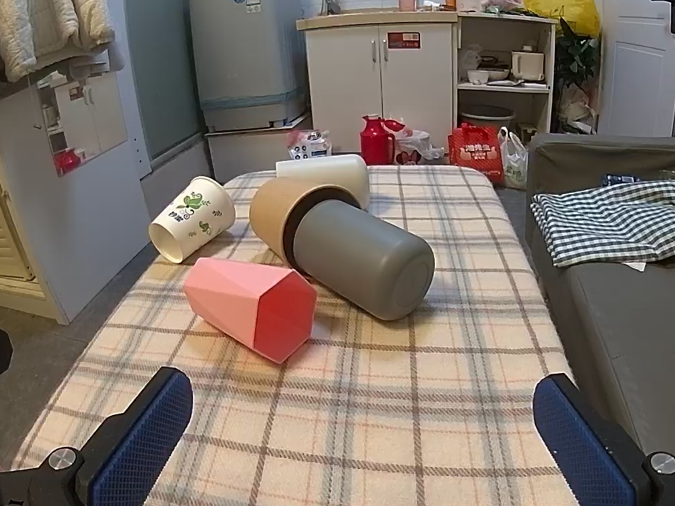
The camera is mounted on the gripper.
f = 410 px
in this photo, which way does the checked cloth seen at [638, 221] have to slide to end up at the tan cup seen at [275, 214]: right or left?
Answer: left
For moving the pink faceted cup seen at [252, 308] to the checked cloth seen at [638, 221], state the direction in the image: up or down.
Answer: up
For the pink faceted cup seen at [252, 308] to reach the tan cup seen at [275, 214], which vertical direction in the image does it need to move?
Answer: up
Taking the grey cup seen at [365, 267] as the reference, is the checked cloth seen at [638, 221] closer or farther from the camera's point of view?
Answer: farther
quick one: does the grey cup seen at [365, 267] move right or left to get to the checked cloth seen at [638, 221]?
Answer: right
